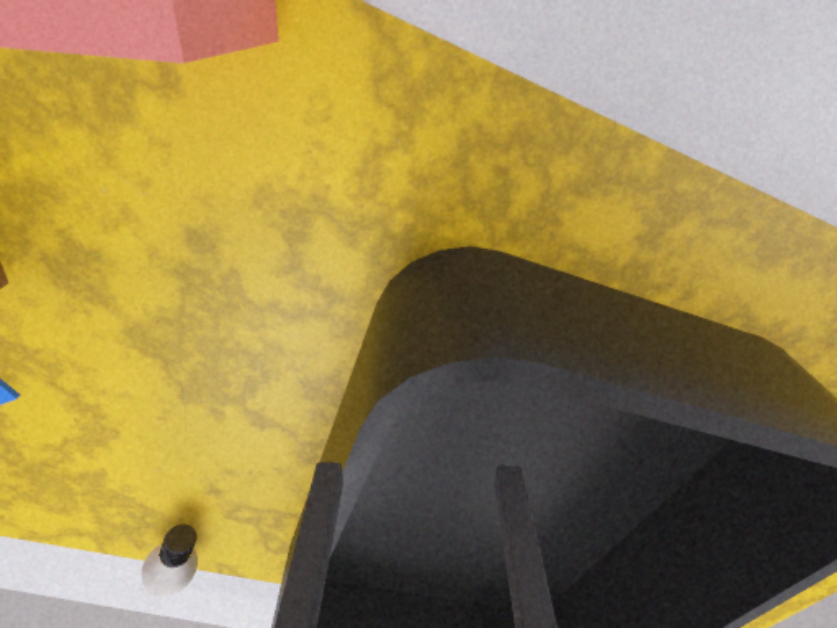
To get the tool pointing straight at the point at column 772, row 399, which way do I go and by how much?
A: left by 11.5 cm, then up by 1.0 cm
B: right by 11.5 cm, then up by 1.0 cm
B
To get the tool pointing straight at the bulb at column 170, row 563, which way do I go and by how much?
A: left by 14.0 cm, then down by 14.0 cm
B: right by 14.0 cm, then down by 14.0 cm
C: right by 14.0 cm, then up by 14.0 cm
D: left by 14.0 cm, then up by 14.0 cm
A
To get the tool pointing straight at the point at column 700, row 201, which way do I go and by how much?
A: left by 9.9 cm, then down by 6.1 cm
B: right by 9.9 cm, then up by 6.1 cm
C: left by 9.9 cm, then up by 6.1 cm
D: right by 9.9 cm, then down by 6.1 cm
B
To get the tool pointing straight at the point at column 120, row 192, which way do I go and by how much?
A: right by 10.4 cm, then up by 6.5 cm
B: left by 10.4 cm, then up by 6.5 cm
C: left by 10.4 cm, then down by 6.5 cm
D: right by 10.4 cm, then down by 6.5 cm
B
Tell me how much farther the gripper must advance to line up with the bulb at column 170, row 563.
A: 10.2 cm
B: 4.9 cm
C: 21.0 cm
B
How much approach distance remains between the fingertips and the bin at column 587, row 466?
A: 7.2 cm
B: 5.1 cm
C: 10.2 cm
A
